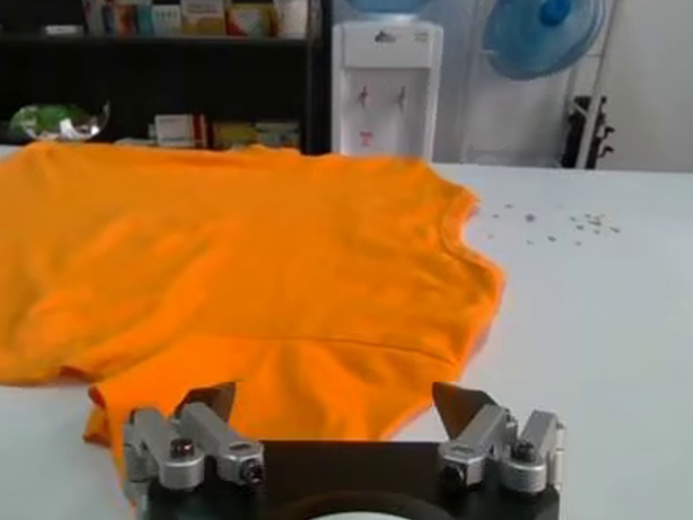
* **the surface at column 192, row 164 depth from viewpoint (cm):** 60.3
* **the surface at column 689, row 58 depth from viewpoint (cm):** 166.8
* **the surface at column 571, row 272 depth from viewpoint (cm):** 39.8
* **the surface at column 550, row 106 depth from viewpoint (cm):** 177.4
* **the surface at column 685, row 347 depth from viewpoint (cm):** 31.9
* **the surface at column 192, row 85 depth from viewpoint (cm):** 181.5
